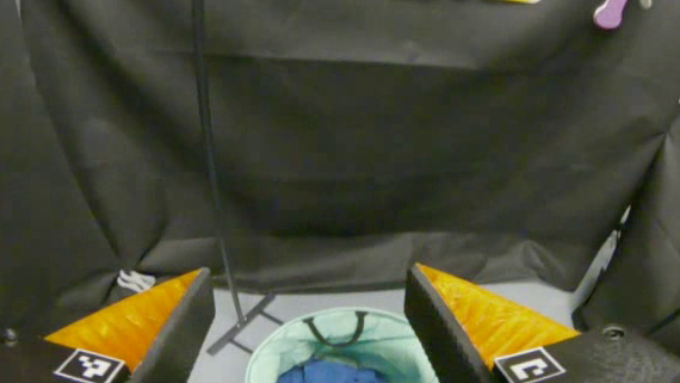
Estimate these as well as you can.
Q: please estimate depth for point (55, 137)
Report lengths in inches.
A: 27.2 inches, roughly.
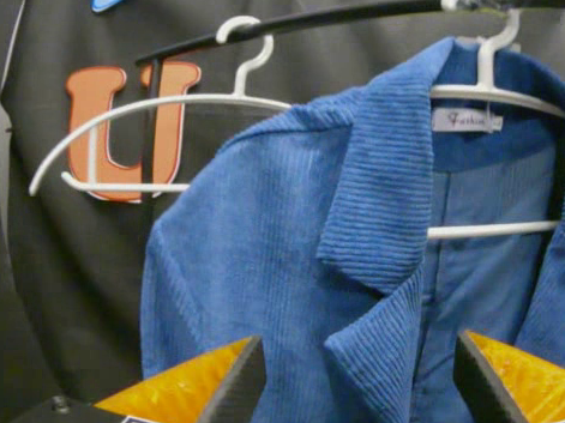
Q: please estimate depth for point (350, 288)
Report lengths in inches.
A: 7.6 inches, roughly.
